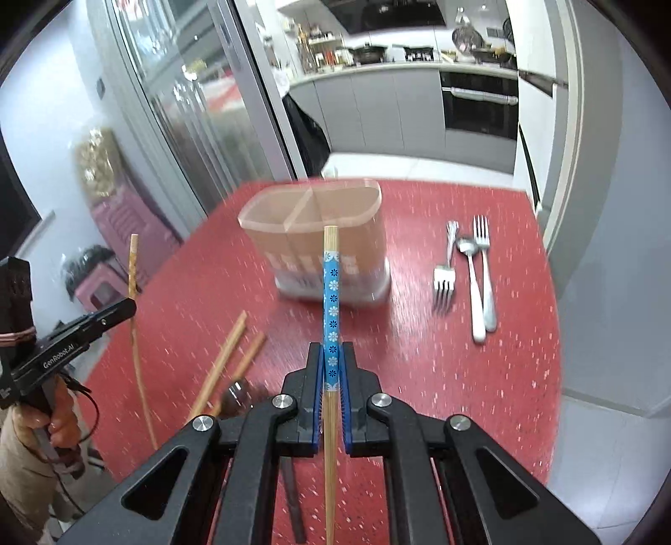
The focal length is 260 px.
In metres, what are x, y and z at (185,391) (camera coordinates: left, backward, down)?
(0.200, -0.299, 0.147)

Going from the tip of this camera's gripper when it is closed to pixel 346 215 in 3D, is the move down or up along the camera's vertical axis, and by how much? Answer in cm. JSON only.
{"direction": "up", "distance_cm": 12.4}

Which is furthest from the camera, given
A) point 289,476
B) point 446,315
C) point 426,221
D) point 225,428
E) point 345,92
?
point 345,92

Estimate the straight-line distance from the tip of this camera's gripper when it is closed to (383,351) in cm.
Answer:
16.4

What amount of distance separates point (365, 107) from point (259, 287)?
1902 millimetres

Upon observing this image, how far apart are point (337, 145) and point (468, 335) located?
87.82 inches

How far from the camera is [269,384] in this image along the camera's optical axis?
0.284m

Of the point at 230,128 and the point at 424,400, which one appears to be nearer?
the point at 424,400

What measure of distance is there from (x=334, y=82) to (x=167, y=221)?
1614 millimetres

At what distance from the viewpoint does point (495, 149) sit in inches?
52.11

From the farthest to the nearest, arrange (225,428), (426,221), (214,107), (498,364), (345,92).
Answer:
(345,92), (214,107), (426,221), (498,364), (225,428)

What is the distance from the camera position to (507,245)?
32.6cm

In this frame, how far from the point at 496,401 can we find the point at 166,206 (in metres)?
1.552

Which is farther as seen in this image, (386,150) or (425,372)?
(386,150)

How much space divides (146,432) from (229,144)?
854 millimetres

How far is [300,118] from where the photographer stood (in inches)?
33.32

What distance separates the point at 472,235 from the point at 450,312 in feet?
0.505

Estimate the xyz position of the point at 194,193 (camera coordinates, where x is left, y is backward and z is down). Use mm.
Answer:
(638, -1058, -444)

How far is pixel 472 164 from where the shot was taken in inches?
59.73

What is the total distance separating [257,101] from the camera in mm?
490

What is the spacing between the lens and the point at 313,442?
61mm

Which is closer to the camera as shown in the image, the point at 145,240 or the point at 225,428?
the point at 225,428

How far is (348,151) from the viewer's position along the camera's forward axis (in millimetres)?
2053

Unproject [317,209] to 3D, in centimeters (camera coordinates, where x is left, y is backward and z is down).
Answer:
(1.4, -30.8, -9.4)

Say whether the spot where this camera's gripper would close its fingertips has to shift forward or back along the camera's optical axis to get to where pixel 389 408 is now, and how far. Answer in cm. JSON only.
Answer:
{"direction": "back", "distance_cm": 6.0}

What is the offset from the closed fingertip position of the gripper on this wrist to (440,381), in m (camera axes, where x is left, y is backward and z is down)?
(-0.115, -0.107, 0.062)

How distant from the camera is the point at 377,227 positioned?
0.243 metres
